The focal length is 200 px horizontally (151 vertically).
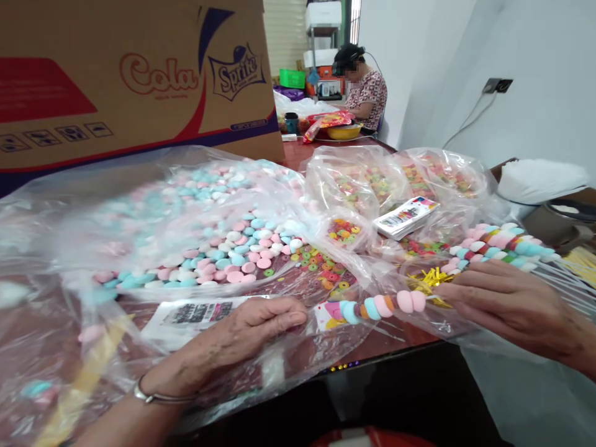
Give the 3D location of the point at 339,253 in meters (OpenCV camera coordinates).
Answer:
(0.074, 0.069, 0.335)

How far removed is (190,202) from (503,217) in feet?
2.23

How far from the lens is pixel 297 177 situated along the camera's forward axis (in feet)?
1.77

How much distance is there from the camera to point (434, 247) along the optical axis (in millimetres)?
351

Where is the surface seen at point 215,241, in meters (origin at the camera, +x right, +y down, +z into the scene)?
(-0.152, 0.045, 0.400)

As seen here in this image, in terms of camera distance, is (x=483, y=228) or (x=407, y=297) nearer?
(x=407, y=297)

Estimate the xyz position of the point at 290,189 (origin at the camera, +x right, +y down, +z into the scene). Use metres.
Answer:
(-0.014, -0.112, 0.485)

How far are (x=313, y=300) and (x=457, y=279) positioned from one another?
0.700 ft

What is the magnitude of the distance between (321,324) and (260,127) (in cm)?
76.7

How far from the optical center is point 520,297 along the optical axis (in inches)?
5.10

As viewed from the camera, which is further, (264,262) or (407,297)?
(264,262)

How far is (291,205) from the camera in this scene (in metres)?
0.43

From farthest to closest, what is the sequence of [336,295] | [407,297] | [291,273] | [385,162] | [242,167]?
[242,167], [385,162], [291,273], [336,295], [407,297]

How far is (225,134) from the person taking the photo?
62.6 cm

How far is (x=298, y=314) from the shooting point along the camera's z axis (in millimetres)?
226

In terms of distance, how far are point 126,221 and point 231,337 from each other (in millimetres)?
393

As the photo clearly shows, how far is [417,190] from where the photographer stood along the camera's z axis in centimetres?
46.5

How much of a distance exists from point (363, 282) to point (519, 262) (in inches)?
9.92

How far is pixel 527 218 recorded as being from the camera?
324mm

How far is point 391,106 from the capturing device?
6.452ft

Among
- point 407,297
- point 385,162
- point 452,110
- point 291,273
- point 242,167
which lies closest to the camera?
point 407,297

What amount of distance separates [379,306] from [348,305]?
3.3 cm

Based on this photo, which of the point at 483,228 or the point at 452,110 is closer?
the point at 483,228
